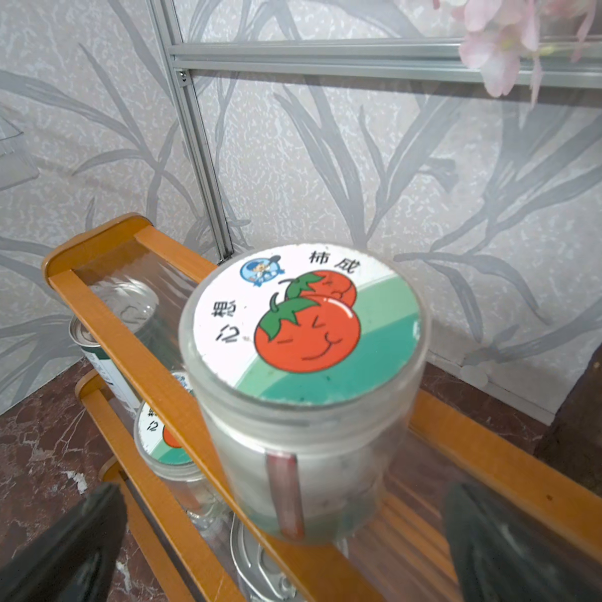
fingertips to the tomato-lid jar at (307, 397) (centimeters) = 3
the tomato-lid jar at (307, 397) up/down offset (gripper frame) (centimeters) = up by 3
